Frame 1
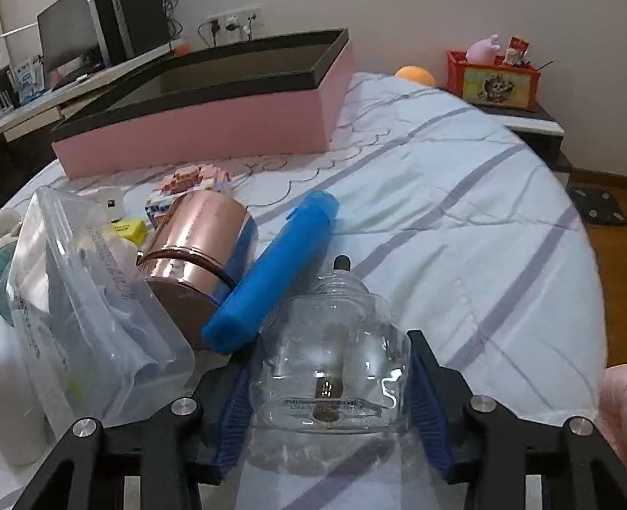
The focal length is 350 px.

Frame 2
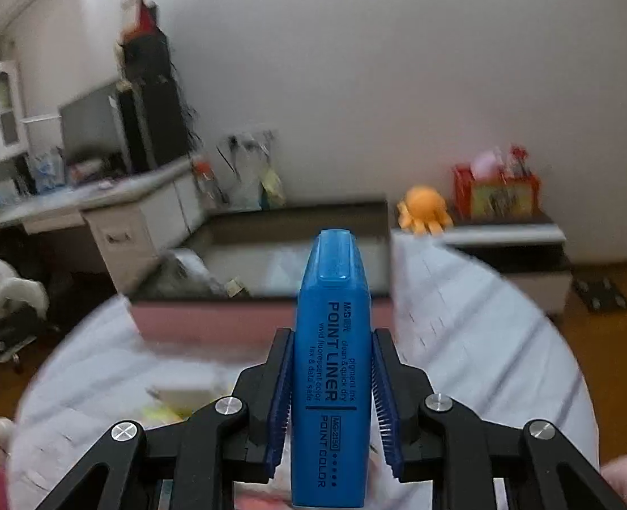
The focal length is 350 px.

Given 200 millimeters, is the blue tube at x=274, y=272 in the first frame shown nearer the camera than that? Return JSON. {"value": true}
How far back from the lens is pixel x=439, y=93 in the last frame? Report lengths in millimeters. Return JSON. {"value_mm": 1209}
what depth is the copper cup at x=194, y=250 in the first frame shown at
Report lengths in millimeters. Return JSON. {"value_mm": 121}
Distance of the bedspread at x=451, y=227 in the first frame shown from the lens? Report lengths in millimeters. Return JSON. {"value_mm": 160}
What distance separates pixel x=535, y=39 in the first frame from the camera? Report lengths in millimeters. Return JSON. {"value_mm": 971}
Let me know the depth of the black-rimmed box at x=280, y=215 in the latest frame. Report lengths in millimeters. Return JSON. {"value_mm": 508}
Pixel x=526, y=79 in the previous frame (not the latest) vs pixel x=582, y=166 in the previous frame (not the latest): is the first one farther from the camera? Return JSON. {"value": false}
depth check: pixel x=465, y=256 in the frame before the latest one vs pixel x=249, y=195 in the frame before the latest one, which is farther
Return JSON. {"value": "pixel x=249, y=195 in the frame before the latest one"}
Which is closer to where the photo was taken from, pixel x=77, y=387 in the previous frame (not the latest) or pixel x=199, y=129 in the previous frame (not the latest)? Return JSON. {"value": "pixel x=77, y=387 in the previous frame (not the latest)"}
